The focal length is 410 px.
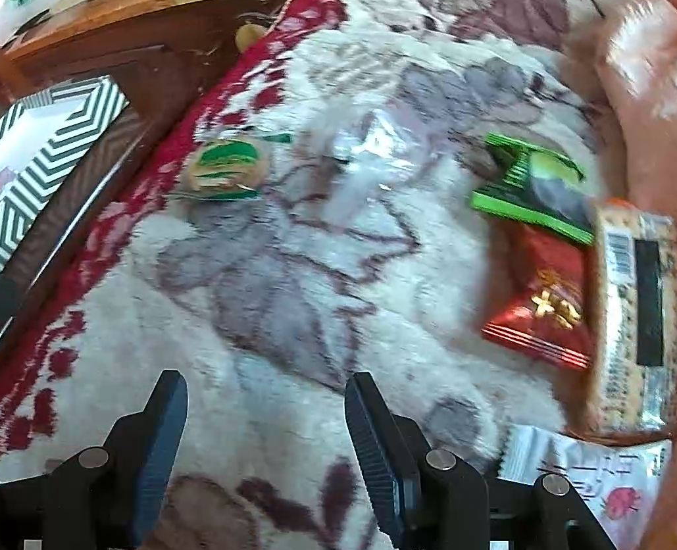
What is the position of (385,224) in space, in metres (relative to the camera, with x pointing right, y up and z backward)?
(0.024, 0.025, -0.204)

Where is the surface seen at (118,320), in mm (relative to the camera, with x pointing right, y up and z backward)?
(-124, -26, -205)

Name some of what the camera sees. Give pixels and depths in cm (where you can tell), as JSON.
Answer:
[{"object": "clear wrapper", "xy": [374, 153]}, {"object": "white packet", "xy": [598, 475]}, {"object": "round green-labelled biscuit pack", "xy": [227, 168], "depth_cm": 21.1}, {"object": "red packet", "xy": [542, 311], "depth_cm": 14.9}, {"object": "green packet", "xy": [535, 189], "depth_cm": 17.4}, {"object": "long tan bar", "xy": [641, 318]}]

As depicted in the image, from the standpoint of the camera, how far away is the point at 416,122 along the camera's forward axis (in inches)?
9.44

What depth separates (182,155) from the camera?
0.277m

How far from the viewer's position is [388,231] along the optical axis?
0.662ft

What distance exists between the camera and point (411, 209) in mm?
207

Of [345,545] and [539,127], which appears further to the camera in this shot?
[539,127]

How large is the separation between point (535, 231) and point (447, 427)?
95mm

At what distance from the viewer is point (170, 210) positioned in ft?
0.787

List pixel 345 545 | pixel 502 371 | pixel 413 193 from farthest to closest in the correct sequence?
pixel 413 193
pixel 502 371
pixel 345 545

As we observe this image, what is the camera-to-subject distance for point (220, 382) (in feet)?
0.575

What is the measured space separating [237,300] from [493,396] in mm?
120

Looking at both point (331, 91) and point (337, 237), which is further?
point (331, 91)

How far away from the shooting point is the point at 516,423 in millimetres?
144

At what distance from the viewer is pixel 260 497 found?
149 mm

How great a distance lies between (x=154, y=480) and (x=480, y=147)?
0.231 meters

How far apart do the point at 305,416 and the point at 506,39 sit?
13.71 inches
